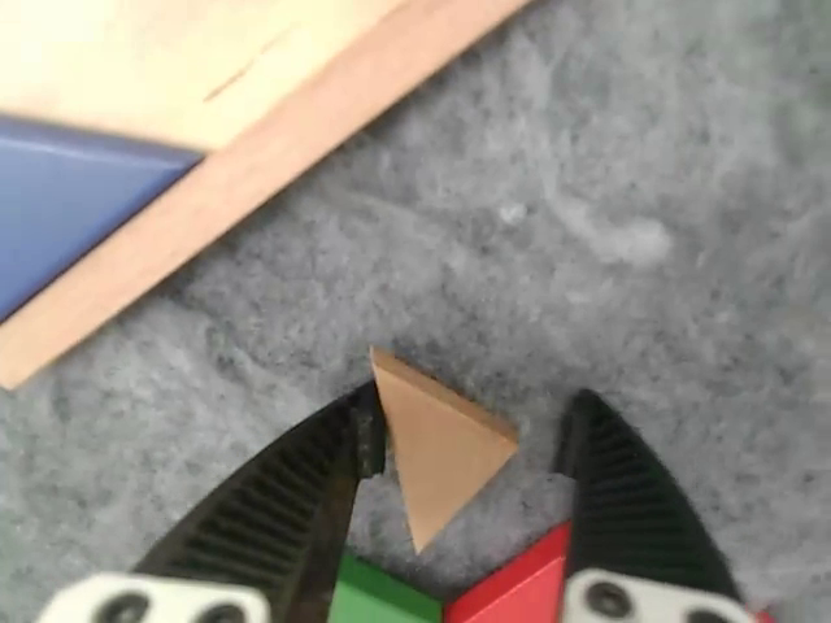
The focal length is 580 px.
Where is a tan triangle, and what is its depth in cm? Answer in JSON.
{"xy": [442, 447], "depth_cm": 11.4}
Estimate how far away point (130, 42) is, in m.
0.089
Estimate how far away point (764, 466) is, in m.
0.127
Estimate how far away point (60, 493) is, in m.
0.129
